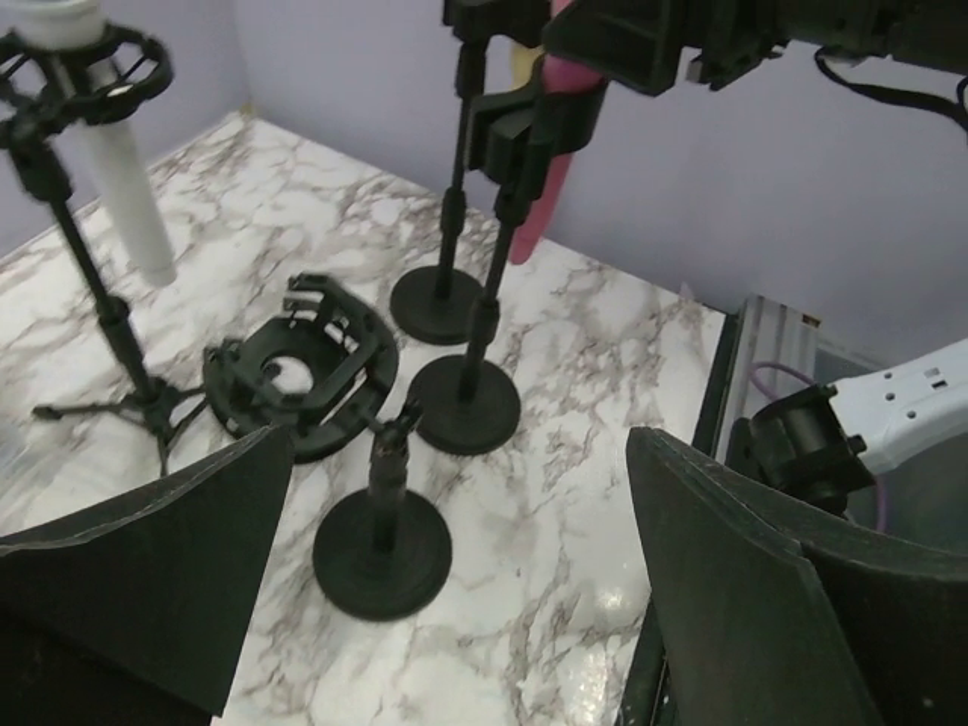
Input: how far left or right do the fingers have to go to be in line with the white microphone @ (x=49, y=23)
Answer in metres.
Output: 0.220 m to the left, approximately.
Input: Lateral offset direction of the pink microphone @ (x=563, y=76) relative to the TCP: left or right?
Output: For the pink microphone @ (x=563, y=76), it's right.
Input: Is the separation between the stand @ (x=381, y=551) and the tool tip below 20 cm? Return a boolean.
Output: False
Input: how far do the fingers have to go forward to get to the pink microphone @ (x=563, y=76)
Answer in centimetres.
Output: The pink microphone @ (x=563, y=76): 24.6 cm.
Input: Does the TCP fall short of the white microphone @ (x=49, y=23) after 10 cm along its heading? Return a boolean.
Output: True
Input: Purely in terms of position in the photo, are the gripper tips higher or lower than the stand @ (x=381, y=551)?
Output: In the photo, the gripper tips appear higher than the stand @ (x=381, y=551).
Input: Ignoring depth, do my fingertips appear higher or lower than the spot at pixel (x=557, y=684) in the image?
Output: In the image, the fingertips appear higher than the spot at pixel (x=557, y=684).
